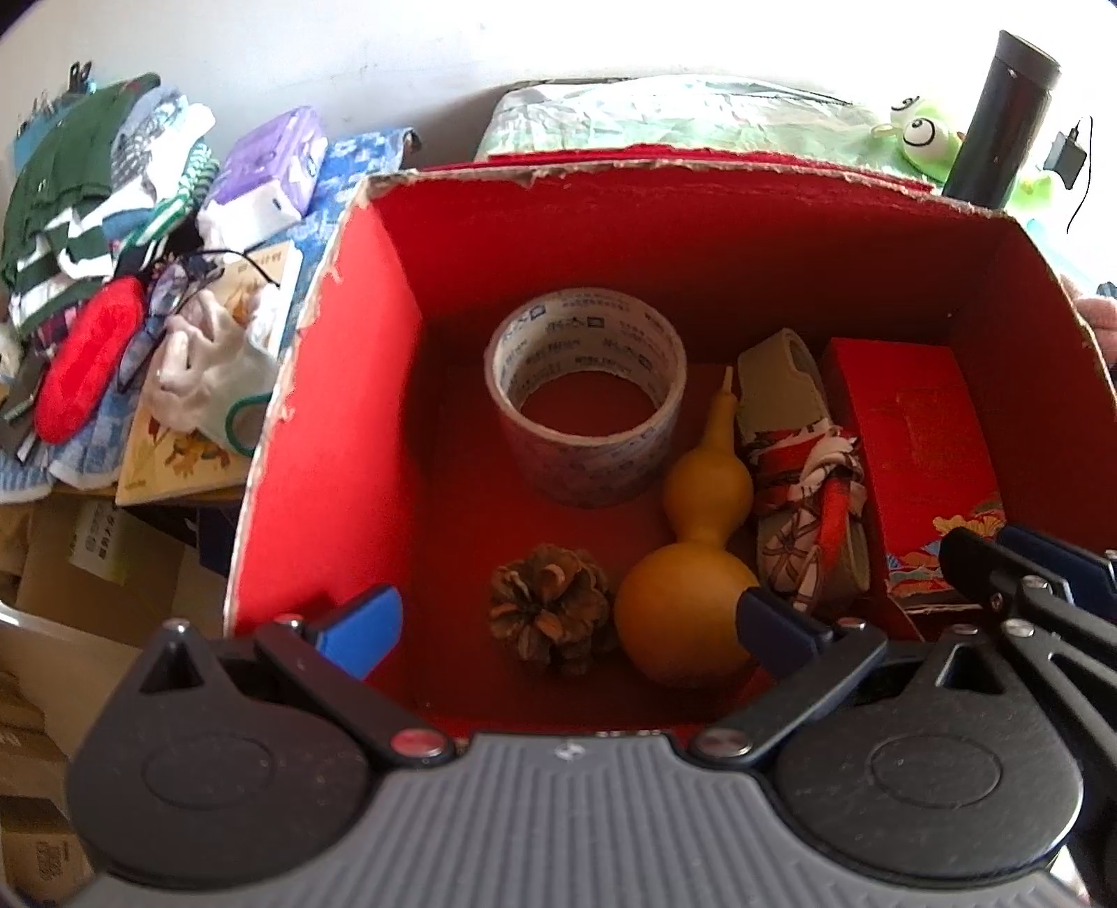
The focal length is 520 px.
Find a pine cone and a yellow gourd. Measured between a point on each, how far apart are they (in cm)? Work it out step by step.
Pine cone: at (547, 612), depth: about 18.7 cm
Yellow gourd: at (688, 559), depth: about 18.7 cm
Gap across the image: about 5.6 cm
Depth gap = 18.7 - 18.7 = 0.0 cm
Straight-line distance = sqrt(gap across the image^2 + depth gap^2) = sqrt(5.6^2 + 0.0^2) = 5.6 cm
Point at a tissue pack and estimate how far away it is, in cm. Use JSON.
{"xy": [268, 173], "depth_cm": 33.6}
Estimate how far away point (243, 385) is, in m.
0.27
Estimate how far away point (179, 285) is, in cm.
34.1
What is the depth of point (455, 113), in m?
0.52
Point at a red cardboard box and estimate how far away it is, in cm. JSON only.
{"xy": [336, 391], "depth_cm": 16.1}
